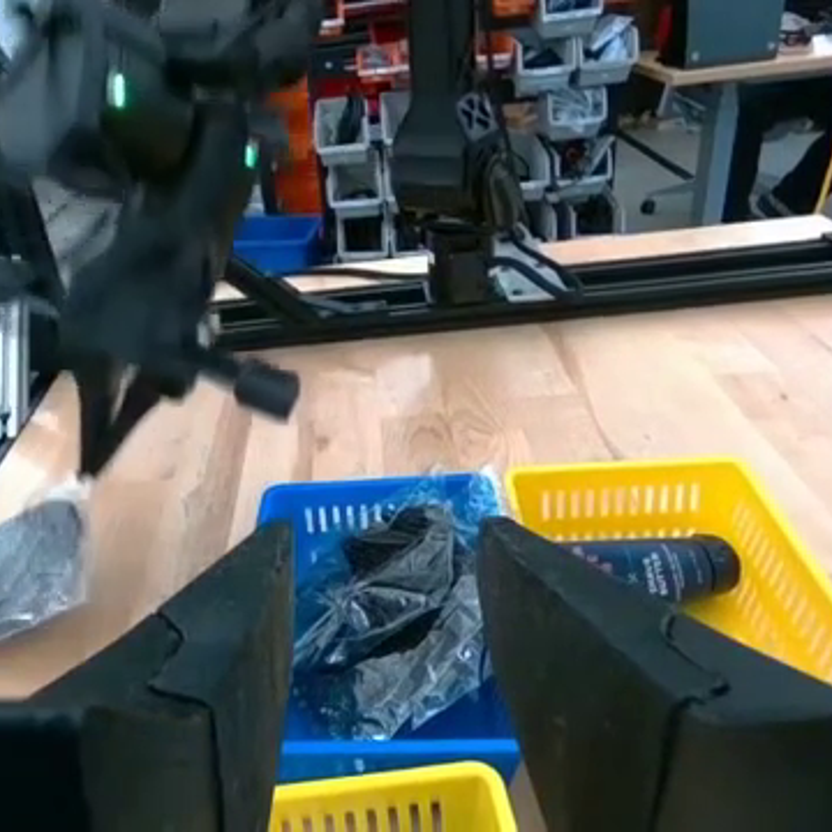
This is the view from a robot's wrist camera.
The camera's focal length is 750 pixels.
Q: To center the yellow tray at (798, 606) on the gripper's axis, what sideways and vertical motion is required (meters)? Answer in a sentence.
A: It's 0.183 meters to the right and 0.118 meters down in the gripper's frame.
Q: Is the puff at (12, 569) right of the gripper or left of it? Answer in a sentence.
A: Relative to my fingers, the puff at (12, 569) is on my left.
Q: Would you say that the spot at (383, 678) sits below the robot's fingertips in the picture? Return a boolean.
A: True.
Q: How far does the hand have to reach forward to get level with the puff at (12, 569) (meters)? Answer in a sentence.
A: Looking down the gripper's axis, the fingertips are behind the puff at (12, 569) by 0.273 meters.
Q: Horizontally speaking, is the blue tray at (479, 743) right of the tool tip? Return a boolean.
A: True
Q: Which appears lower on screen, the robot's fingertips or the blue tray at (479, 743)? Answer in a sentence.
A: The blue tray at (479, 743) is lower in the picture.
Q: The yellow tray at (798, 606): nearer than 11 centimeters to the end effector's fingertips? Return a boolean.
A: False
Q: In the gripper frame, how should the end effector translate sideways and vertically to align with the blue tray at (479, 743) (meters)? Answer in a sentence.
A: Move the gripper 0.045 meters to the right and 0.131 meters down.
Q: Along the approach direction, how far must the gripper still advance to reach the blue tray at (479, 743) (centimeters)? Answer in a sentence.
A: For the fingertips to be even with the blue tray at (479, 743), the arm must advance 9.6 centimeters.
